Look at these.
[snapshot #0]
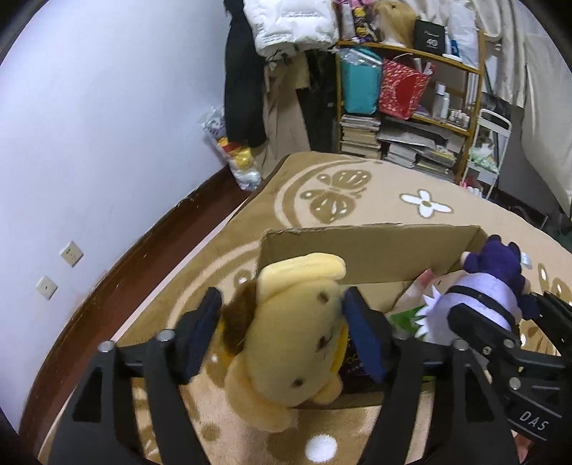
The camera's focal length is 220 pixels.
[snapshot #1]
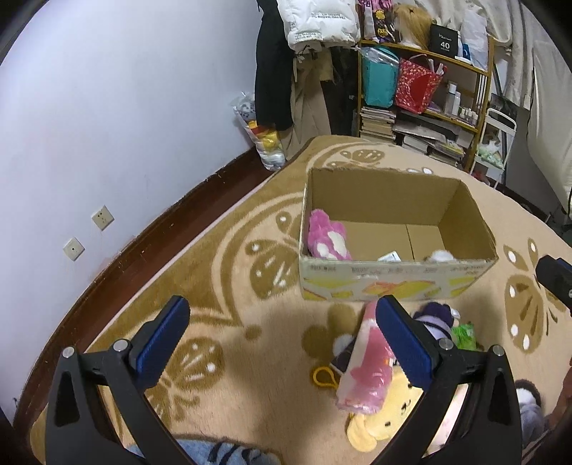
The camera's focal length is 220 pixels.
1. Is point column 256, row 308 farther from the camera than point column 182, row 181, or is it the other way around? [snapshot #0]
point column 182, row 181
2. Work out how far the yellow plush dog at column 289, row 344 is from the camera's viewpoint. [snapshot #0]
0.096 m
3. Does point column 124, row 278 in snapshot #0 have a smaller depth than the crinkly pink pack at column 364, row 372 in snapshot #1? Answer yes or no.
no
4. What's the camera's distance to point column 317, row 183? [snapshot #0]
0.458 m
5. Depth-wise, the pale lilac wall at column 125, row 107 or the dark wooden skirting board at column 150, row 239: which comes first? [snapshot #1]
the pale lilac wall
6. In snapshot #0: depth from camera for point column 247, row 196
1.225 m
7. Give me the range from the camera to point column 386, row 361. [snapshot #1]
0.173 m
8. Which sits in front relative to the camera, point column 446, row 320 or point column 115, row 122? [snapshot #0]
point column 446, row 320
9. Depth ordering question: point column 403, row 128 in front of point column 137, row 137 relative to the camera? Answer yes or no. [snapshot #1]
no
